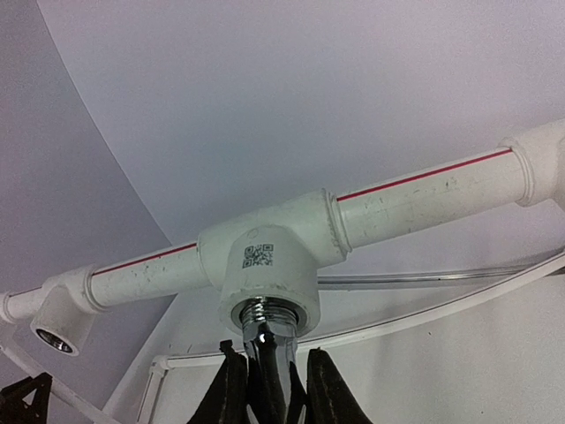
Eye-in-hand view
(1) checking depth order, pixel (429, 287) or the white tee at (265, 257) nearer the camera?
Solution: white tee at (265, 257)
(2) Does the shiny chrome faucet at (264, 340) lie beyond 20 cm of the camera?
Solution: no
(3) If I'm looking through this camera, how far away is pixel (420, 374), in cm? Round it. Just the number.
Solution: 38
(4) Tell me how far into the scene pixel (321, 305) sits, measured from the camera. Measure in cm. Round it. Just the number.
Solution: 58
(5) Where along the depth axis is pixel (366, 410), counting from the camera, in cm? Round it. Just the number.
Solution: 37
